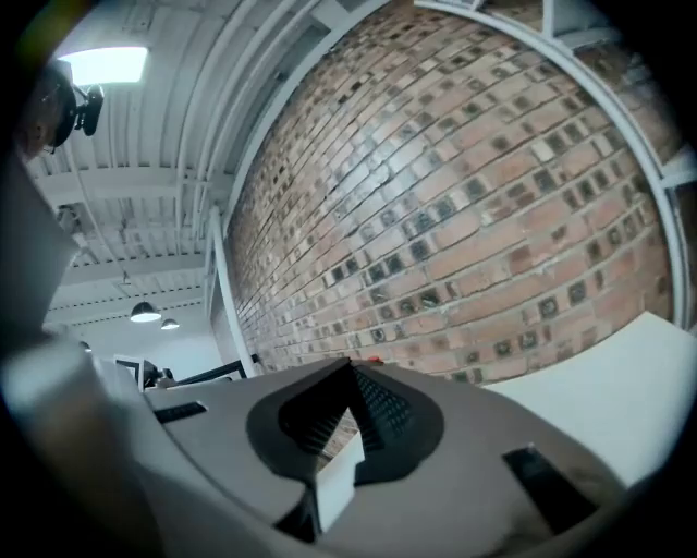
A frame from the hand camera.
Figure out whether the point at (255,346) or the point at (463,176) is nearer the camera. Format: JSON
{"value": "point at (463,176)"}
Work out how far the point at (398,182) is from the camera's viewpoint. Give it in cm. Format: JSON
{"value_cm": 40.9}
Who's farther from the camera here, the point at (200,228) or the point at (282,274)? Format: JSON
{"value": "point at (200,228)"}
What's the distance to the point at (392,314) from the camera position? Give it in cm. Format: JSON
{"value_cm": 46.9}
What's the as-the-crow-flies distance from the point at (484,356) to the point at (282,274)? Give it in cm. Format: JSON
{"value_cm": 89.5}
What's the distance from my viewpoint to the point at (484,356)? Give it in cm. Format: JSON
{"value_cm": 31.5}
